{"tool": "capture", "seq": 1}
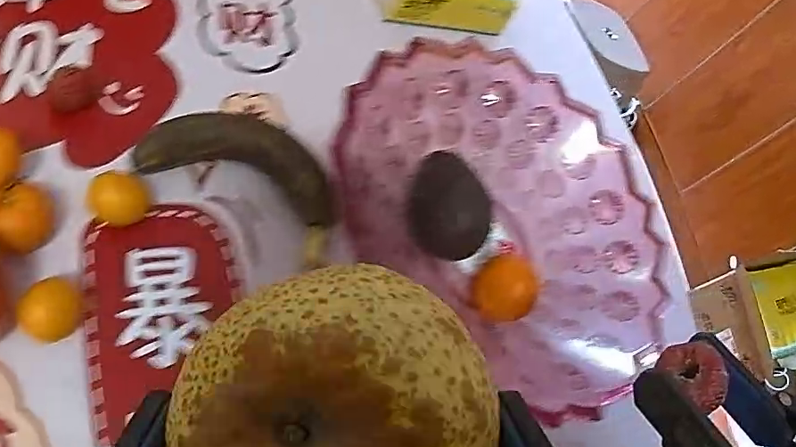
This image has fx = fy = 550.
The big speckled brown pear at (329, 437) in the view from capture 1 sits 9 cm from the camera.
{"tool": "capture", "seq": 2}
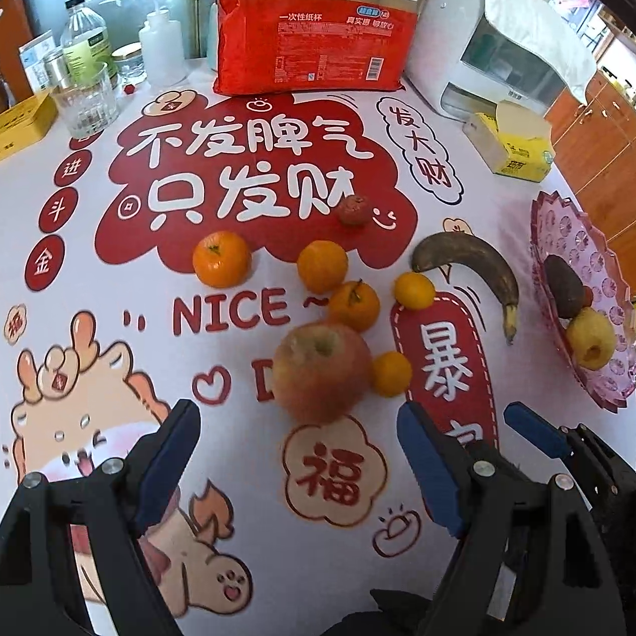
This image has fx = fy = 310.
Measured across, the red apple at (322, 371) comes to 6 cm.
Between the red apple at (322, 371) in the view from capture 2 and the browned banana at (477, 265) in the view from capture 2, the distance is 21 cm.
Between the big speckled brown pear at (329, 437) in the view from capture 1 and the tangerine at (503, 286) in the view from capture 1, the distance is 27 cm.
